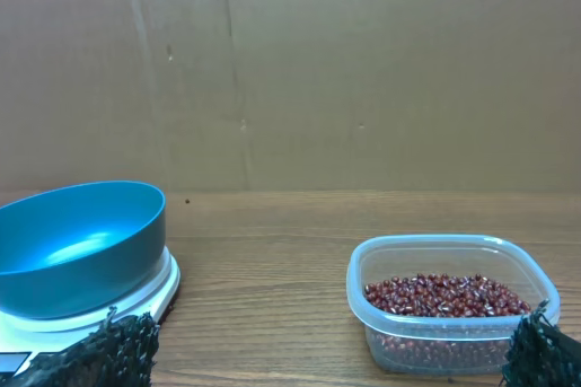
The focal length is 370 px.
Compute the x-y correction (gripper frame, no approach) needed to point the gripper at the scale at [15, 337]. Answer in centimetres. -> left: 27.4 cm; down: 16.3 cm
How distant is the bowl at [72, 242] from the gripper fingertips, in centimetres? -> 41.4 cm
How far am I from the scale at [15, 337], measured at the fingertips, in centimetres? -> 35.6 cm
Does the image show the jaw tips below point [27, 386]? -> no
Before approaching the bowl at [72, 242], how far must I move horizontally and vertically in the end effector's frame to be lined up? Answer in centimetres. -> left: 28.8 cm; down: 13.3 cm
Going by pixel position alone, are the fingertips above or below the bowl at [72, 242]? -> below
